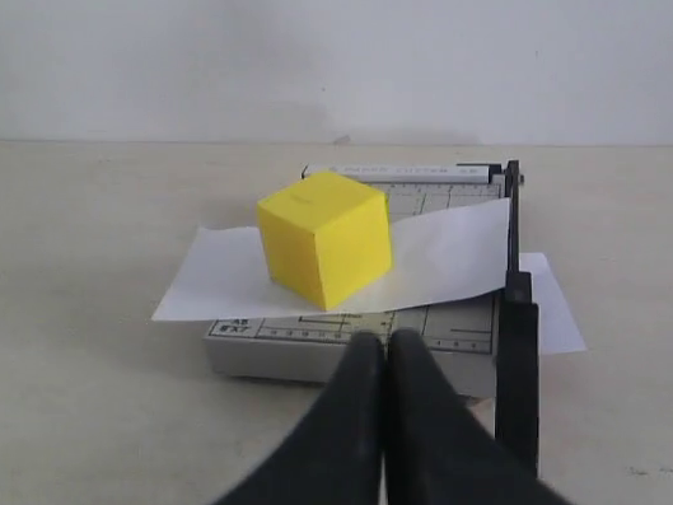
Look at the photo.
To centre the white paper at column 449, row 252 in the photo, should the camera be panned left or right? Right
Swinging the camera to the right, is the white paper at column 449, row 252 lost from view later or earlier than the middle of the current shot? Later
